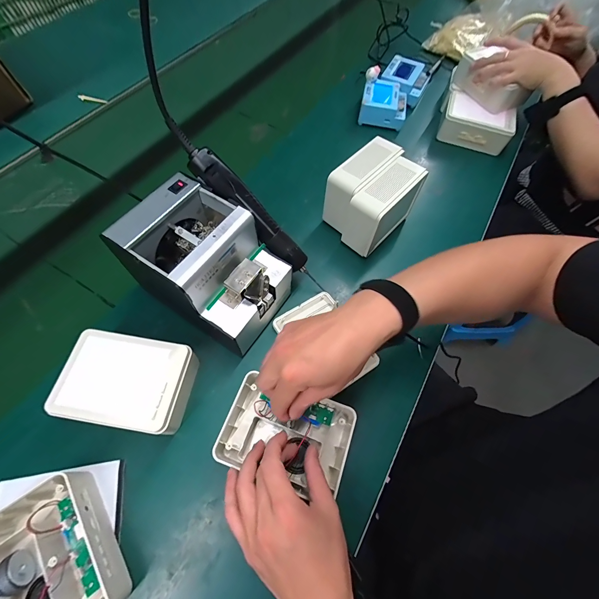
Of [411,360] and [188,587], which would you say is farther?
[411,360]

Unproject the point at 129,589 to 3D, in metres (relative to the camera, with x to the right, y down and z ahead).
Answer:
(-0.174, 0.297, 0.307)

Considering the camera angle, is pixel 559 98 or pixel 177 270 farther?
pixel 559 98

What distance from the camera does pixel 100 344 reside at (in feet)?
1.206

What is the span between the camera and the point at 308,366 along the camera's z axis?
269 mm

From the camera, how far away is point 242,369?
423 mm

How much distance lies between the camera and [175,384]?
1.161ft

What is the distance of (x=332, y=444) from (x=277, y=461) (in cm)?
11.6

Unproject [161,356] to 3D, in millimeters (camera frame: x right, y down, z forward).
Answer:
(-168, 70, 364)

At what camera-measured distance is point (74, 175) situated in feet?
1.901

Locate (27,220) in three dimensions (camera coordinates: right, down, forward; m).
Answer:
(-0.484, -0.140, 0.532)

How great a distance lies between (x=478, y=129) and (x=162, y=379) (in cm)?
72.3

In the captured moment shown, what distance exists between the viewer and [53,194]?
1.833 ft

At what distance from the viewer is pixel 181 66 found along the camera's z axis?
86.5 centimetres

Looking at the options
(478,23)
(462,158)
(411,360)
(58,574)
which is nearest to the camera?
(58,574)

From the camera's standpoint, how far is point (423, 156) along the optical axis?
25.15 inches

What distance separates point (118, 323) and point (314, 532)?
0.380 m

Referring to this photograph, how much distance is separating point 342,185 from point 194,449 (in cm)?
41.3

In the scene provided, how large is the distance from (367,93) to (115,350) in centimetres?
68.5

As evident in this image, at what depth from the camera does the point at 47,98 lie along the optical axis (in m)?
0.685

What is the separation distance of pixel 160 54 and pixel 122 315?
1.223m

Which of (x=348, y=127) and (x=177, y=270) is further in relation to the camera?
(x=348, y=127)

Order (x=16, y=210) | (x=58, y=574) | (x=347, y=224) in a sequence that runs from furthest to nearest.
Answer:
(x=16, y=210), (x=347, y=224), (x=58, y=574)
